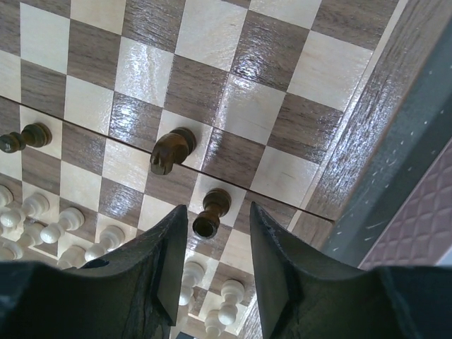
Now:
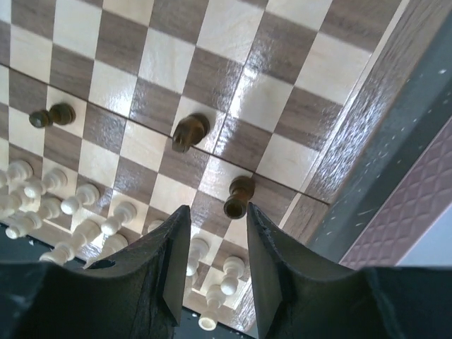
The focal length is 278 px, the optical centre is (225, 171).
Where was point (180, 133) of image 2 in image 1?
[158, 153]
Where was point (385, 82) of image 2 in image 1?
[390, 83]
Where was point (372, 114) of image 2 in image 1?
[377, 119]
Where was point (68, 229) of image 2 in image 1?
[55, 256]
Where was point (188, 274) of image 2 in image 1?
[182, 304]
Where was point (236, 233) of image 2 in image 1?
[234, 254]
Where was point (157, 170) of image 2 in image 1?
[142, 191]
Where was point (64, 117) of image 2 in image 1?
[38, 138]
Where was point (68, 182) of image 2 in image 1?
[51, 207]
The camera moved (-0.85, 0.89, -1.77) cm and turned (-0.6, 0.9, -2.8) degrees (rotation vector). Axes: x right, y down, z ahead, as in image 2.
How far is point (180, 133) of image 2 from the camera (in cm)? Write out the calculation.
In image 1: (158, 153)
Lens distortion: small
With the camera's turn undone = (158, 153) rotated by (0.6, -0.9, 2.8) degrees = (154, 147)
Parallax in x = 154 − 180 = -26 px
Pixels from centre = 154 − 225 = -71 px
Depth = (focal length × move right − pixels from centre × move ahead) / parallax = (278 × (-0.85) − (-71) × (-1.77)) / (-26) = (-236.3 − 125.67) / (-26) = -361.97 / (-26) = 13.9 cm
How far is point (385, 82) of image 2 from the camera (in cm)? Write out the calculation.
In image 1: (390, 83)
Lens distortion: small
With the camera's turn undone = (390, 83) rotated by (0.6, -0.9, 2.8) degrees = (389, 89)
Parallax in y = 89 − 82 = 7 px, too small to triangulate
Depth by eye ≈ 14.7 cm
